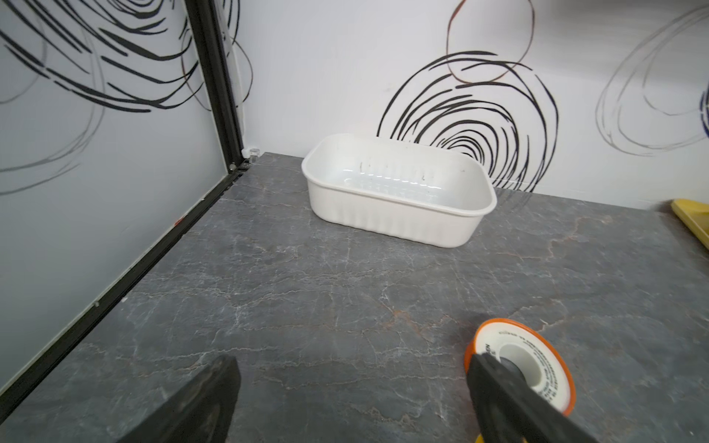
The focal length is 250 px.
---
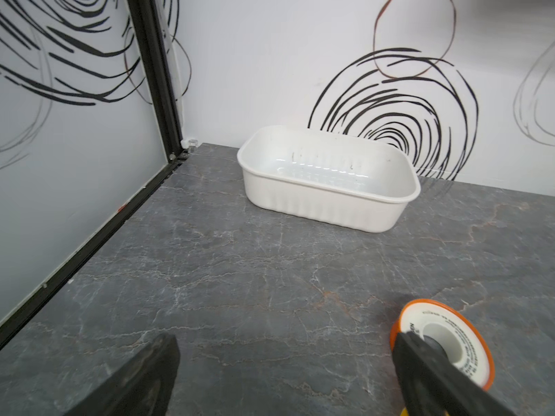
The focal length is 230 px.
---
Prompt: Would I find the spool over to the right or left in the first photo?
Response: right

